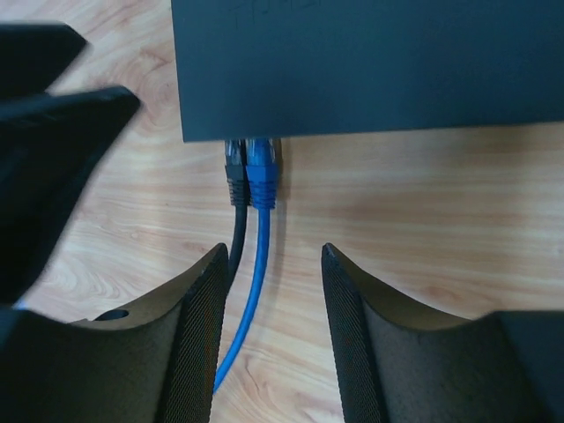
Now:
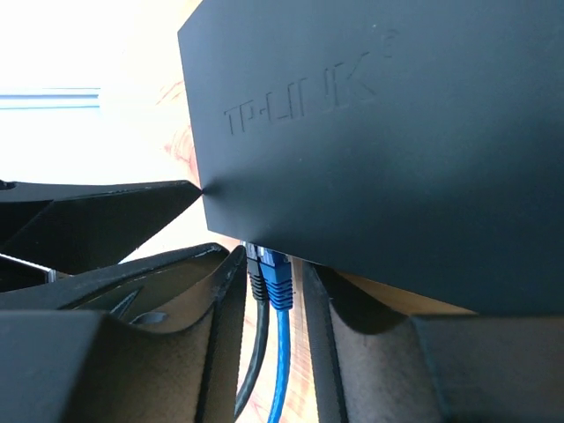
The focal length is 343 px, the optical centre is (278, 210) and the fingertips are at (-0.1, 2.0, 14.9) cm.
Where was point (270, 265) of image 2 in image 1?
[260, 165]
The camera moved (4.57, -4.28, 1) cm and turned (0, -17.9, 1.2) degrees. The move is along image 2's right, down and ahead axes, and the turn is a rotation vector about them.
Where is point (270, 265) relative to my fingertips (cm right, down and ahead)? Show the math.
In image 1: (260, 165)
Lens distortion: small
Corrected for the turn = (260, 165) rotated by (0, 17.9, -1.2) degrees = (368, 163)
Parallax in y = 163 − 265 = -102 px
Pixels from centre = 163 − 210 = -47 px
Depth = (focal length × move down − pixels from centre × move ahead) ÷ parallax = (343 × (-4.28) − (-47) × 1) ÷ (-102) = (-1468.04 − (-47)) ÷ (-102) = -1421.04 ÷ (-102) = 13.9 cm
Right of the camera = (x − centre x) × depth ÷ focal length = (270 − 278) × 13.9 ÷ 343 = -0.3 cm
Down from the camera = (y − centre y) × depth ÷ focal length = (265 − 210) × 13.9 ÷ 343 = 2.2 cm
Offset = (right, down, depth) − fingertips = (-0.3, 2.2, 13.9) − (-0.1, 2.0, 14.9) = (-0.2, 0.2, -1.0) cm
Between the fingers? yes
